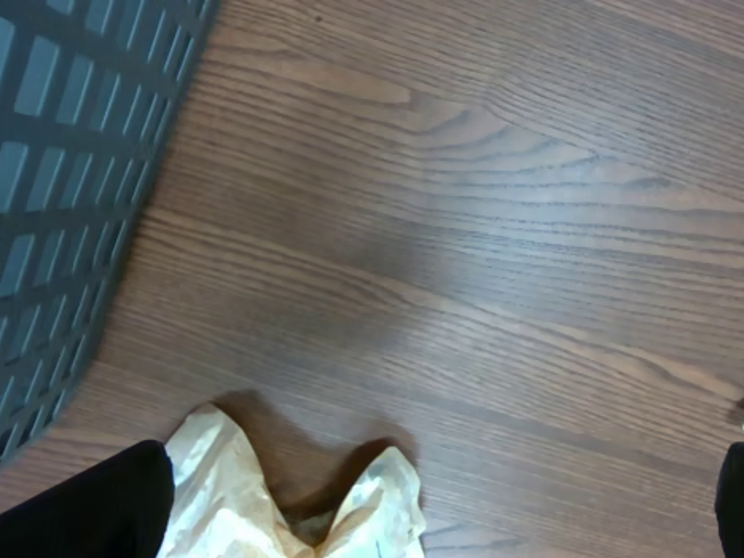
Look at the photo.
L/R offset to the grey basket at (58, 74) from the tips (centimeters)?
Left: 13.6 cm.
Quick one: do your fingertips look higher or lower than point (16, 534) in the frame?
Higher.
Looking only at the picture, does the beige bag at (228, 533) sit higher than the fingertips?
No.
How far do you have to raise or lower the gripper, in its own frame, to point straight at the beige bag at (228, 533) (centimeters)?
Down: 19.7 cm.
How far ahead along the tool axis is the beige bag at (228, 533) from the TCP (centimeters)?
About 14.3 cm.
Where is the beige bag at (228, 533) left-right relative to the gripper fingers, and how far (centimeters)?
Left: 12.7 cm.
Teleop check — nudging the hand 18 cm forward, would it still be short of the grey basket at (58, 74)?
No.
